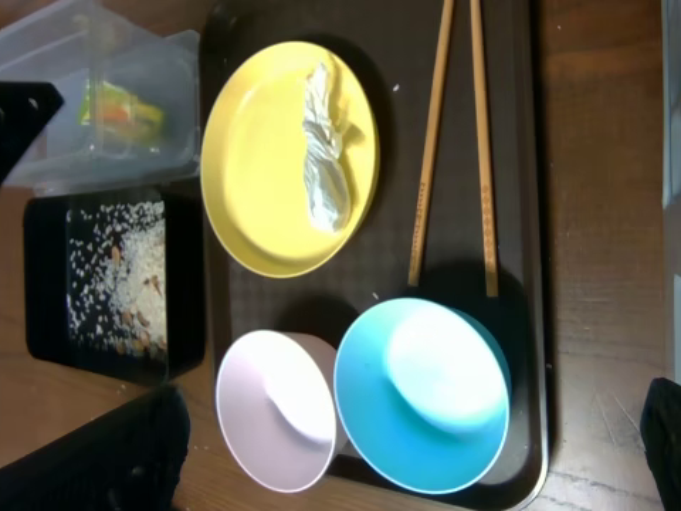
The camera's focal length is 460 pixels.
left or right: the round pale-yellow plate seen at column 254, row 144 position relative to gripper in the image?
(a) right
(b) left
(b)
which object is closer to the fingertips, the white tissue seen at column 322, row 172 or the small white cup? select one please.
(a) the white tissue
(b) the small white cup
(a)
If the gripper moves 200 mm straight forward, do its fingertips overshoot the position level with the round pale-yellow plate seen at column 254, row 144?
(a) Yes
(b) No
(b)
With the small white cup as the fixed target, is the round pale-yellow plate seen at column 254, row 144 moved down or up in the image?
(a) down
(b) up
(a)
